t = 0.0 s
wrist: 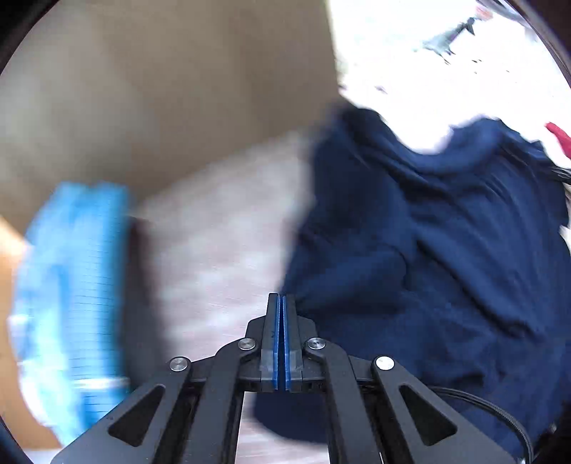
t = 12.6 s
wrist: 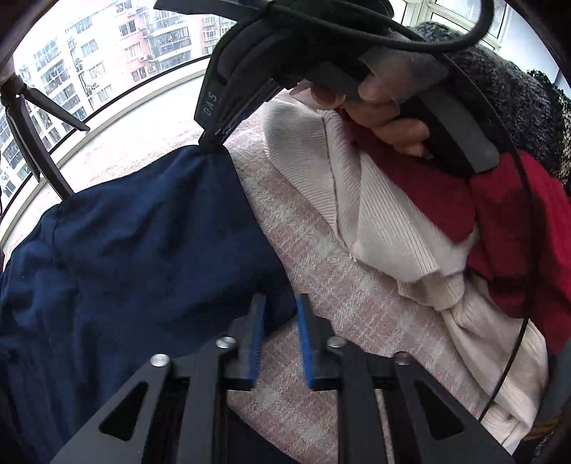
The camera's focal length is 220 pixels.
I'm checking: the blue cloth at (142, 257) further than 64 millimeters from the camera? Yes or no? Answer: yes
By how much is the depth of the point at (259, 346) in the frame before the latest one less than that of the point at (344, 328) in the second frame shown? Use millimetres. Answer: 61 millimeters
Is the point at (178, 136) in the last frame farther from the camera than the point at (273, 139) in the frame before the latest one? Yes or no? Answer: no
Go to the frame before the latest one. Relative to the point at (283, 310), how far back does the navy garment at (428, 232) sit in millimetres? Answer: approximately 39 millimeters
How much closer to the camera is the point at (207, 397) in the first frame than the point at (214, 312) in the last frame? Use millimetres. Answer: 77 millimeters
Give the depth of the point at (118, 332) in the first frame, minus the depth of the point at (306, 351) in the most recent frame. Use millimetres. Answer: 47 millimeters
